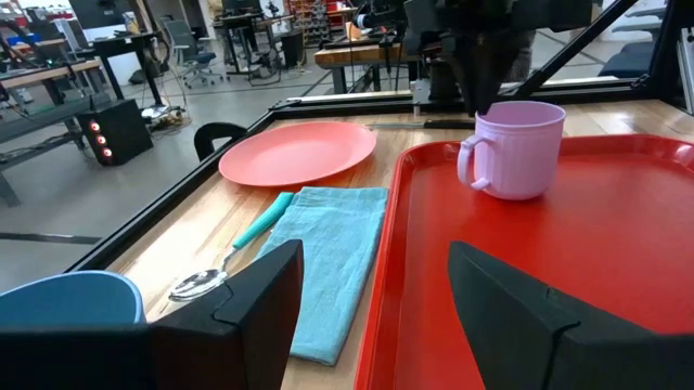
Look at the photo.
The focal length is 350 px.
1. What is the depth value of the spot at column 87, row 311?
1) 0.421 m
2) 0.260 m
2
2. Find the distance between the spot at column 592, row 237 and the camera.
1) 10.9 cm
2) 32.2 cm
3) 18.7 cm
2
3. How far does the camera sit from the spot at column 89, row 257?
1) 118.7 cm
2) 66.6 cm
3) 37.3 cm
3
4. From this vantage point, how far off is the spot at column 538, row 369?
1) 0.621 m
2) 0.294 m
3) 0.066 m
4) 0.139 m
3
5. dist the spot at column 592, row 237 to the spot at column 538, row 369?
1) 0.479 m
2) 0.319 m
2
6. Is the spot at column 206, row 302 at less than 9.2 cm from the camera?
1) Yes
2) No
1
